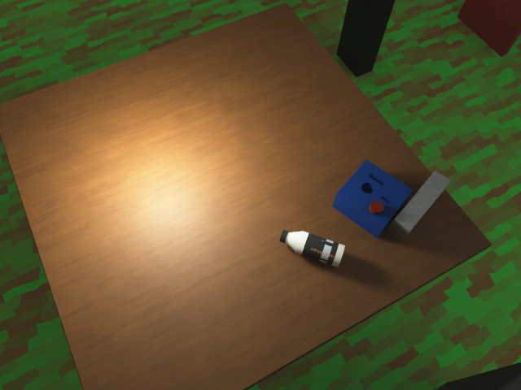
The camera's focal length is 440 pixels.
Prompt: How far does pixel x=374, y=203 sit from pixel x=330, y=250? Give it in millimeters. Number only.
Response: 155

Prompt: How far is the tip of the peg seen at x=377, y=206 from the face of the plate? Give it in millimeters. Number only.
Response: 14

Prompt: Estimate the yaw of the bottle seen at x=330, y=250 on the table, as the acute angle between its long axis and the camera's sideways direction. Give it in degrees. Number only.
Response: 21

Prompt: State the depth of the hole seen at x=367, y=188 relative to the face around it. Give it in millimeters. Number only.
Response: 29

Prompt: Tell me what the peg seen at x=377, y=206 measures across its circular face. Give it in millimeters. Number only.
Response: 30

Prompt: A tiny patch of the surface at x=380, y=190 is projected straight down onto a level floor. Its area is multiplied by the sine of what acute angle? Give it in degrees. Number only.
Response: 90

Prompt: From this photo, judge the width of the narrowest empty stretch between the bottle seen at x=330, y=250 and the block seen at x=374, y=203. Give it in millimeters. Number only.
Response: 82

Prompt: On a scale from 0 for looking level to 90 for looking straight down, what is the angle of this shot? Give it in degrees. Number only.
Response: 61

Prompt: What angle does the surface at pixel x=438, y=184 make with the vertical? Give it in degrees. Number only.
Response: 90

